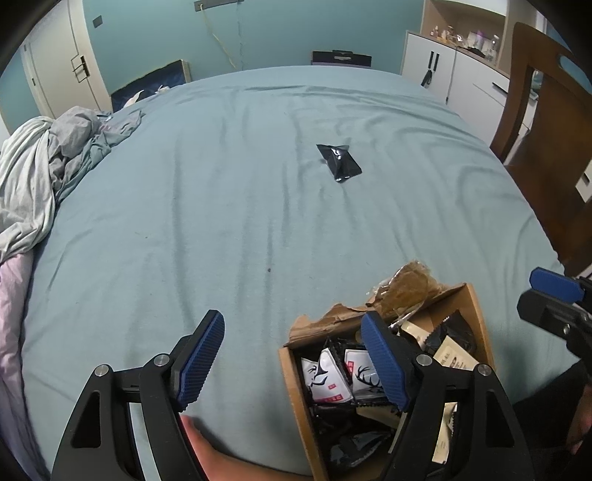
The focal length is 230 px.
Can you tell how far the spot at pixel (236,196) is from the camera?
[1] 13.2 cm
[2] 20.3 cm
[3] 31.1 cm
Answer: [3]
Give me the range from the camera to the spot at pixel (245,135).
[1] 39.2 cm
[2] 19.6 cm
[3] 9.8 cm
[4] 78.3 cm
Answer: [1]
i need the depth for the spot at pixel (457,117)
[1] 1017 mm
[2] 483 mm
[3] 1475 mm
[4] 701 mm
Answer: [2]
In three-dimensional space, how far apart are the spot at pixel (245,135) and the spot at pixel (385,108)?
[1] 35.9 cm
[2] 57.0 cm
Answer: [1]
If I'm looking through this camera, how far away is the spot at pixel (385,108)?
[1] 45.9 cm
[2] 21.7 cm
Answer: [1]
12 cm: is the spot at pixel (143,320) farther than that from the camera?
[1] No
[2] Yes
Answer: [2]
